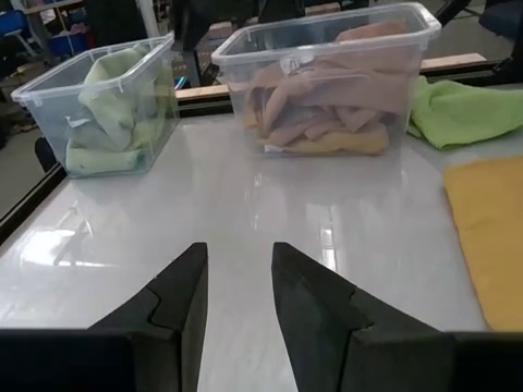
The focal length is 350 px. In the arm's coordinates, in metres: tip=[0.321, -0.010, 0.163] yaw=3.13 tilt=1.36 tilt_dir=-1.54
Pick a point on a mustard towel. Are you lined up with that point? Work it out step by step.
Mustard towel: pixel (500, 190)
Where the gripper would land if lowered straight down: below the image
Error right in the image ≈ 0.235 m
Error up in the image ≈ 0.198 m
Image right, in the arm's axes = (cos(yaw), sin(yaw)) = (cos(3.13), sin(3.13)) = (-1.000, 0.012)
Image up, in the arm's axes = (-sin(yaw), cos(yaw)) = (-0.012, -1.000)
Move = error right × image right + error up × image up = 0.235 × (-1.000, 0.012) + 0.198 × (-0.012, -1.000) = (-0.237, -0.195) m
Goal = tip + move = (0.321, -0.010) + (-0.237, -0.195) = (0.084, -0.205) m
Distance to move = √((-0.237)² + (-0.195)²) = 0.307 m
Lined up (within 0.02 m)? 0.307 ≥ 0.02, so no
